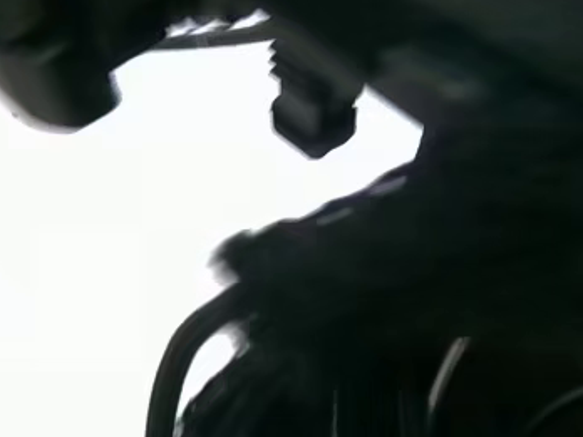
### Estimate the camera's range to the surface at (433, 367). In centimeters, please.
Estimated at 7.1 cm.

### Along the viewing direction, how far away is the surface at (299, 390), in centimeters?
Close to 6.7 cm.

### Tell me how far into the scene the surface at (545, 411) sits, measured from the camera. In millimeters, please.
The surface at (545, 411) sits about 62 mm away.

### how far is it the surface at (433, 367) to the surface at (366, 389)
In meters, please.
~0.008 m

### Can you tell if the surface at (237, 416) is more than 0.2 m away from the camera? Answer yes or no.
No.

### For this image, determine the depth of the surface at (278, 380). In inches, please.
Looks like 2.7 in.

